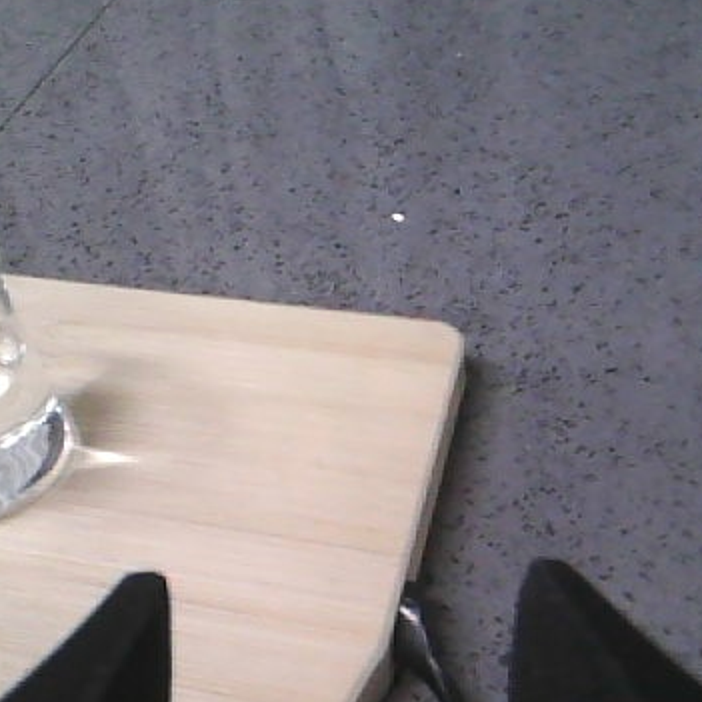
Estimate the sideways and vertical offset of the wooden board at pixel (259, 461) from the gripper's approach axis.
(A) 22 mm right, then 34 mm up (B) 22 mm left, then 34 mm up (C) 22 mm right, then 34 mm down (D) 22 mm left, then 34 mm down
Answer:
(D) 22 mm left, then 34 mm down
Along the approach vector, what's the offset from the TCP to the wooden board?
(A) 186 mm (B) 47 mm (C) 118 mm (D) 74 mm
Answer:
(C) 118 mm
